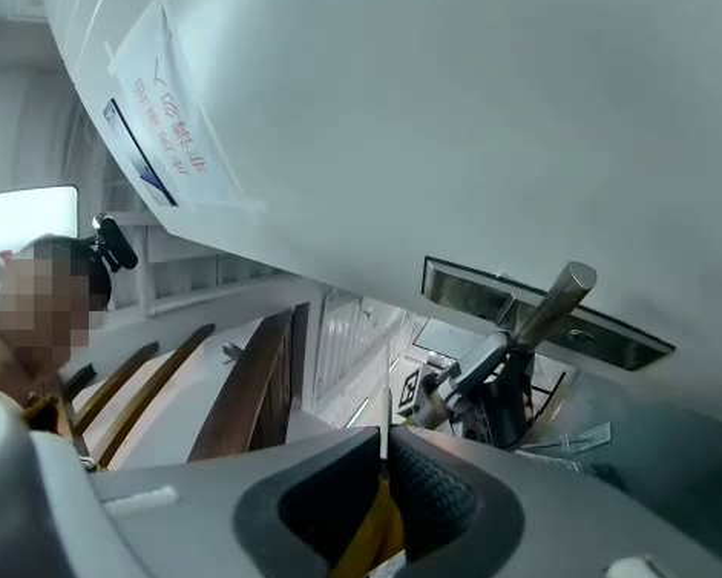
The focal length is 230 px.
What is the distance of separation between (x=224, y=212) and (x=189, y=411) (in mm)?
2675

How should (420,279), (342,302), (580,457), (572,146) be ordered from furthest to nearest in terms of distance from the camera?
(342,302) → (580,457) → (420,279) → (572,146)

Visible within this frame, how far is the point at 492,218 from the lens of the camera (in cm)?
17.5

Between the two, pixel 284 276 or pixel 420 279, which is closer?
pixel 420 279

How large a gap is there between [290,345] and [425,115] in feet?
6.857

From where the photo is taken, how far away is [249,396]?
2.956 feet

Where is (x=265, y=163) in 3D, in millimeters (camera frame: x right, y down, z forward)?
(-112, -147, 253)

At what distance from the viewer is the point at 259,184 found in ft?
0.947

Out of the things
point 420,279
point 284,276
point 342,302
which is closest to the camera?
point 420,279

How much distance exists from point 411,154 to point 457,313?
204 mm

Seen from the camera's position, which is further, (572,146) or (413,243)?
(413,243)

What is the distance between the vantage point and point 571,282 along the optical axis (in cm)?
11.5

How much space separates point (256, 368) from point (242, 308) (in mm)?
508

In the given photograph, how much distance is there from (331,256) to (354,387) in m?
4.188

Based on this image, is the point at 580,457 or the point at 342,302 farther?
the point at 342,302

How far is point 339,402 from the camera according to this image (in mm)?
3610

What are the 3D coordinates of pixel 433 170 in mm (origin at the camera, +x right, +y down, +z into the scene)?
(55, -96, 173)

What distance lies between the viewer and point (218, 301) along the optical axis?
127.0cm

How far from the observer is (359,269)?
1.089ft

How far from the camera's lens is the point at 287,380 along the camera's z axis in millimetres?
2004

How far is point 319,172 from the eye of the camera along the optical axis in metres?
0.230

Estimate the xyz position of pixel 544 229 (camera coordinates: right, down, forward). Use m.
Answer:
(0.146, -0.053, 0.153)

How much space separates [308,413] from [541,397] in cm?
260.1
